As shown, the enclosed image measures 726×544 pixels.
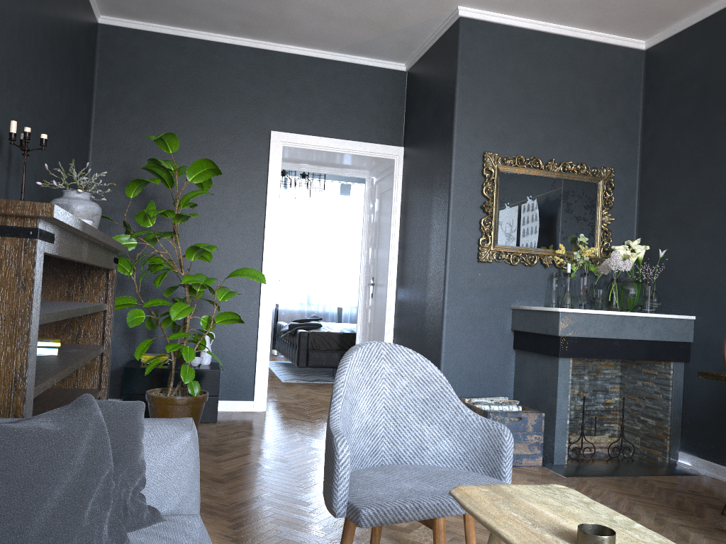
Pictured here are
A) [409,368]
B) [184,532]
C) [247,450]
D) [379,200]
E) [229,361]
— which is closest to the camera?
[184,532]

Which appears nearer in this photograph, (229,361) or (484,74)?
(484,74)

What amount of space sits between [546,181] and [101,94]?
11.2 ft

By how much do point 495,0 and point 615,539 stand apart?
12.7 ft

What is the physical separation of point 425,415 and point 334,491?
1.77ft

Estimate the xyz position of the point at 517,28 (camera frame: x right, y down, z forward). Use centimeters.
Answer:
(109, -180, 446)

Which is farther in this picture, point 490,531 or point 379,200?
point 379,200

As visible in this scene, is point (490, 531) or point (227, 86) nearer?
point (490, 531)

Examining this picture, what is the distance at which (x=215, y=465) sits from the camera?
11.2 feet

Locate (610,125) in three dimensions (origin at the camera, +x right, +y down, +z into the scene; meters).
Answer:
(1.83, -1.16, 4.64)

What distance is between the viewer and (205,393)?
4010 mm

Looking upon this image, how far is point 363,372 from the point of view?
6.83 ft

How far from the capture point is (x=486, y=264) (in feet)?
14.4

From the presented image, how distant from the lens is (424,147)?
489cm

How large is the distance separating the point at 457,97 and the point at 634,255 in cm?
167

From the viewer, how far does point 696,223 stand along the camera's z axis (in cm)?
412

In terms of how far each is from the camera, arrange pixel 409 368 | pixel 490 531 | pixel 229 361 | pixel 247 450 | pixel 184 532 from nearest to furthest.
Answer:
pixel 490 531
pixel 184 532
pixel 409 368
pixel 247 450
pixel 229 361

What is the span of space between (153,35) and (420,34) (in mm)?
2079

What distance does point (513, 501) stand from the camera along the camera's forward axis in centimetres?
133

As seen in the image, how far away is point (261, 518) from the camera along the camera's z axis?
266cm

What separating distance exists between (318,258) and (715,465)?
6785mm

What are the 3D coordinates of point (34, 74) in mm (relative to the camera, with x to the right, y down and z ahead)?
(-1666, -1056, 3187)

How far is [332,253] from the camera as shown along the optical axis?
9861 mm
